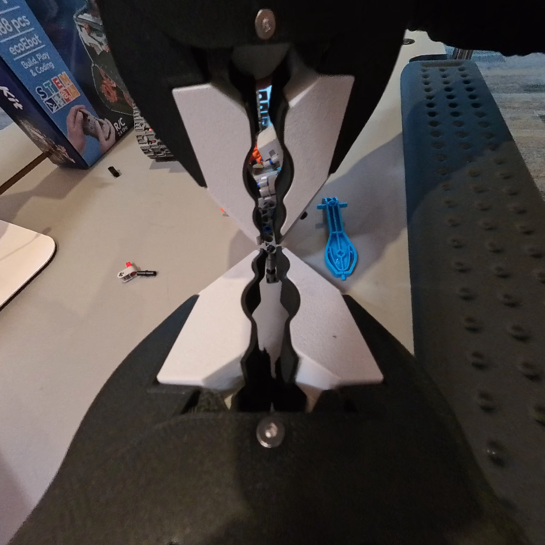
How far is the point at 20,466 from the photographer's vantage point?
142mm

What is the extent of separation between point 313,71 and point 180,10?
44mm

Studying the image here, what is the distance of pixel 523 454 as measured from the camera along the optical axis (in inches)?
4.25

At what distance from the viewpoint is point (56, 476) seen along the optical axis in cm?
4.6

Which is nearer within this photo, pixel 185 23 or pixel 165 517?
pixel 165 517

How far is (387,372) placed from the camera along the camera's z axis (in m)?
0.065

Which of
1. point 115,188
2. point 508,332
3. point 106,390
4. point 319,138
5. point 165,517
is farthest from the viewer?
point 115,188

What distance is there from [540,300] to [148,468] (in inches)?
8.54

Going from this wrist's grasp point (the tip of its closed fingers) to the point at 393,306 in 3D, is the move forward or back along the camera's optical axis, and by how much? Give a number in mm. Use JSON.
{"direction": "forward", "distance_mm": 20}

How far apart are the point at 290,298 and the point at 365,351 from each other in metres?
0.038

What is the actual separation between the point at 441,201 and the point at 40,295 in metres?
0.369

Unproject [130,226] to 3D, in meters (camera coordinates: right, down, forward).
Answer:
(-0.154, -0.050, 0.248)

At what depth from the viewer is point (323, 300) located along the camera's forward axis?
0.298 feet

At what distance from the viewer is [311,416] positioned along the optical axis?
0.169ft

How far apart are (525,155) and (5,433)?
2.198 metres

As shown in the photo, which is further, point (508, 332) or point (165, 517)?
point (508, 332)

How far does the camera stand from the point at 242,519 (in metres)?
0.038

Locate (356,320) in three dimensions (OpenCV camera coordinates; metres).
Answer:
(0.030, 0.017, 0.082)

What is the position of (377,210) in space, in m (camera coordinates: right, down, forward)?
(0.103, -0.061, 0.224)

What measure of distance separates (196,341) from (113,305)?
0.167 m

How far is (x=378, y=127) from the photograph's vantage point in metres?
0.300

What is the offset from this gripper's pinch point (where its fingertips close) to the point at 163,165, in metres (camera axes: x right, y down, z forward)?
(-0.145, -0.128, 0.153)

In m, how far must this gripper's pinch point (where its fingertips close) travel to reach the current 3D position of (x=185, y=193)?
0.173

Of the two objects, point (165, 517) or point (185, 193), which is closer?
point (165, 517)

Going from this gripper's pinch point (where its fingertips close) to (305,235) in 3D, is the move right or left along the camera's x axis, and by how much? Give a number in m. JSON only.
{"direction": "right", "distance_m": 0.031}

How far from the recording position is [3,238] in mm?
253

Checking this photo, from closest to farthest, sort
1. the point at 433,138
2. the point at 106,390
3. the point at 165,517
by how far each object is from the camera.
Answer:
the point at 165,517 → the point at 106,390 → the point at 433,138
